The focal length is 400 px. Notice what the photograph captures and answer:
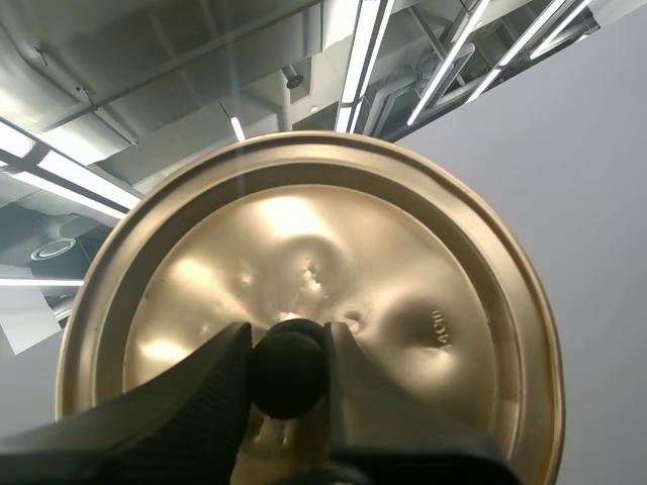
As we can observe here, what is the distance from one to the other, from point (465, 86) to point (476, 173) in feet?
11.522

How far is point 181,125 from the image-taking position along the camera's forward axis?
8.276ft

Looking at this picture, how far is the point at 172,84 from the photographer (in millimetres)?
2031

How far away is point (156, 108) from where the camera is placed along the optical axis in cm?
214.0

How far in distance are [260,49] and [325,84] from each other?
95.5 cm

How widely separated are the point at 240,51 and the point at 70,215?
4.852 feet

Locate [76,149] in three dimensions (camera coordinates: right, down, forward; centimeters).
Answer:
(-137.3, -47.9, 212.8)

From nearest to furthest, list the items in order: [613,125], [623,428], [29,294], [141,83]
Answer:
[623,428], [613,125], [141,83], [29,294]

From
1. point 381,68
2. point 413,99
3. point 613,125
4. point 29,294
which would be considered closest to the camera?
point 613,125

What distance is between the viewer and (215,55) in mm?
1981

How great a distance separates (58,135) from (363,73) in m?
1.633

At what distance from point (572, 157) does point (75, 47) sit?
1869 mm

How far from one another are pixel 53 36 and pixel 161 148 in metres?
1.131

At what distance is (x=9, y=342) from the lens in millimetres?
2047

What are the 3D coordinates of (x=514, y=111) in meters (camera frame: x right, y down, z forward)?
(0.327, -0.221, 0.690)

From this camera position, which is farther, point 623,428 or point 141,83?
point 141,83

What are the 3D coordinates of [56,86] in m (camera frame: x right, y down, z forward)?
(-1.210, -0.670, 1.734)

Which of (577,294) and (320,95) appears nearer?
(577,294)

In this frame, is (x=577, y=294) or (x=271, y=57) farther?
(x=271, y=57)

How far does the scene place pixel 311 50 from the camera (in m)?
2.260

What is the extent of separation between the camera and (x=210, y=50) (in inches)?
76.76

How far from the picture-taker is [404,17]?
2.674 m

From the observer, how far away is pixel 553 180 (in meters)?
0.626
